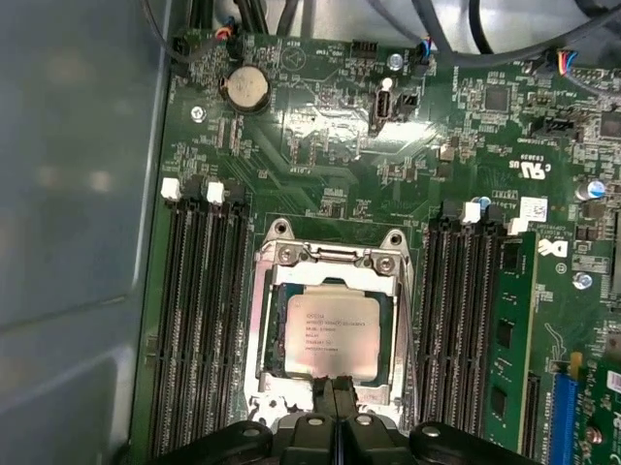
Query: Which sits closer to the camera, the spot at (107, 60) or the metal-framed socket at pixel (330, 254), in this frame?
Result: The spot at (107, 60), by the look of it.
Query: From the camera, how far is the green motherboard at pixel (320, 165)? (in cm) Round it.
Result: Maybe 19 centimetres.
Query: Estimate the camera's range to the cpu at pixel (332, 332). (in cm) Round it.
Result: Approximately 18 centimetres.
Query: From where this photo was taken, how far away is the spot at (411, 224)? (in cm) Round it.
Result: 19 centimetres.
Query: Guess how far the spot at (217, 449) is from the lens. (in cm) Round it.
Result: 9 centimetres.
